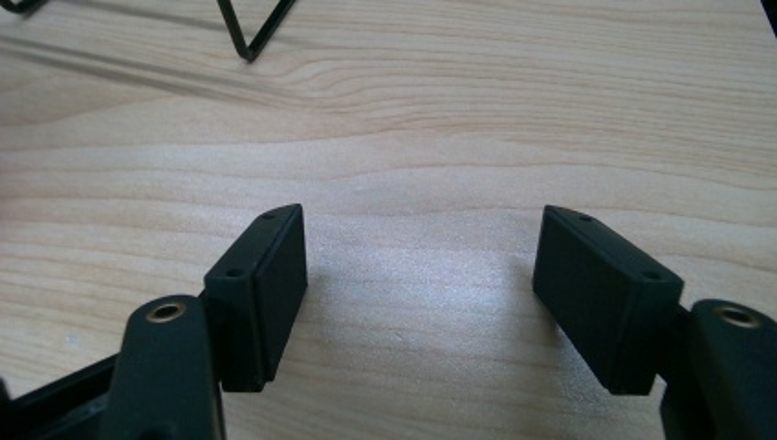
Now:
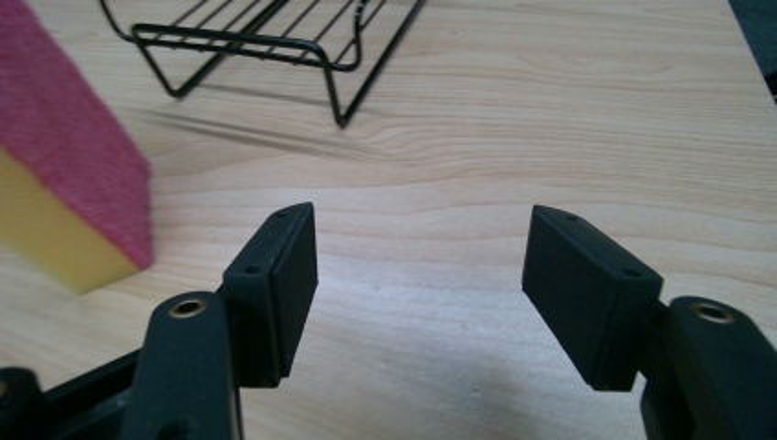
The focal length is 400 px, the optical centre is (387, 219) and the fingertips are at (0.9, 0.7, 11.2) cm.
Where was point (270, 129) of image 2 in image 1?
[152, 62]
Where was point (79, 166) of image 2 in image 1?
out of view
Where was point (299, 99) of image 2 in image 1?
[195, 22]
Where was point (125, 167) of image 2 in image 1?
out of view
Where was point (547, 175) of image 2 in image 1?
[510, 127]
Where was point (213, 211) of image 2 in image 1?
[63, 177]
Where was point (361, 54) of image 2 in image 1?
out of view
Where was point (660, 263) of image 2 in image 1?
[646, 243]
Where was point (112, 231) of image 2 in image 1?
out of view
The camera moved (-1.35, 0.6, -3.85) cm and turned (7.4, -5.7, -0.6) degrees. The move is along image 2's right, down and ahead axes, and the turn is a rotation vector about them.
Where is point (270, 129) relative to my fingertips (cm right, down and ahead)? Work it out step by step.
Match in image 1: (152, 62)
Lens distortion: small
Without the rotation = (152, 62) rotated by (-7.4, 5.7, 0.6) degrees = (212, 123)
Parallax in x = 212 - 270 = -58 px
Pixels from centre = 212 - 387 = -175 px
Depth = (focal length * move right - pixels from centre * move ahead) / parallax = (400 * (-1.35) - (-175) * (-3.85)) / (-58) = (-540 - 673.75) / (-58) = -1213.75 / (-58) = 20.9 cm
Right of the camera = (x - centre x) * depth / focal length = (270 - 387) * 20.9 / 400 = -6.1 cm
Down from the camera = (y - centre y) * depth / focal length = (129 - 219) * 20.9 / 400 = -4.7 cm
Offset = (right, down, depth) - fingertips = (-6.1, -4.7, 20.9) - (0.9, 0.7, 11.2) = (-7.0, -5.4, 9.7) cm
Is that point where the fingertips would close? no
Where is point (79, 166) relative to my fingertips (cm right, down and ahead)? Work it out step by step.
Match in image 1: out of view, so can't triangulate
Depth: about 13.4 cm
Right of the camera: about -10.5 cm
Down from the camera: about -1.8 cm
Offset = (right, down, depth) - fingertips = (-10.5, -1.8, 13.4) - (0.9, 0.7, 11.2) = (-11.4, -2.5, 2.2) cm
Is that point where the fingertips would close? no
